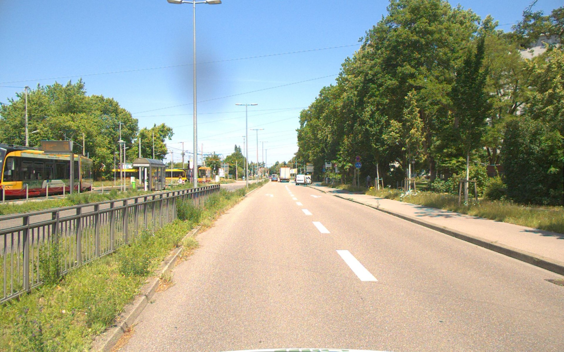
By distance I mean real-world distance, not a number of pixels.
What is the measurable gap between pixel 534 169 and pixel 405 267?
1670 cm

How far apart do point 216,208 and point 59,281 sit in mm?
12134

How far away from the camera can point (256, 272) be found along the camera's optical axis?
292 inches

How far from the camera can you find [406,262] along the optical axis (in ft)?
28.0

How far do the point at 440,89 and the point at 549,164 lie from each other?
14.5 meters

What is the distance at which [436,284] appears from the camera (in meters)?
6.88

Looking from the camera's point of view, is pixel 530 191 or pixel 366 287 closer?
pixel 366 287

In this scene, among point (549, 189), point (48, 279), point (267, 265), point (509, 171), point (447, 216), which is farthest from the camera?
point (509, 171)

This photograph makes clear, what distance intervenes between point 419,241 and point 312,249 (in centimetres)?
302

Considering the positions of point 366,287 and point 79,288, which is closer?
point 79,288

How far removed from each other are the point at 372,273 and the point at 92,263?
14.1 ft

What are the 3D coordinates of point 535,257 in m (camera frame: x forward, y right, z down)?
(8.85, 4.63, 1.51)

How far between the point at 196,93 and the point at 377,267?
14.3m

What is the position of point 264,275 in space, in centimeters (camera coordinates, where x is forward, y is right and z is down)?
(731, -34, 150)

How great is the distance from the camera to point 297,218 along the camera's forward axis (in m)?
17.0

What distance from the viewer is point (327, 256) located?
9.24m

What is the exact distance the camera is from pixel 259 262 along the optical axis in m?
8.38

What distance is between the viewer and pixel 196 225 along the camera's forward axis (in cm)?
1323

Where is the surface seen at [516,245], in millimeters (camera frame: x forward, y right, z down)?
(9940, 4817, 1456)

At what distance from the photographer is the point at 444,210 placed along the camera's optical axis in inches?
767

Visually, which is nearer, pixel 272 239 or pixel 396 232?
pixel 272 239

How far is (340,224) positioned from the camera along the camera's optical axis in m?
15.0

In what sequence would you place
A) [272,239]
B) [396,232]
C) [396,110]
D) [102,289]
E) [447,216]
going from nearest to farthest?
[102,289]
[272,239]
[396,232]
[447,216]
[396,110]
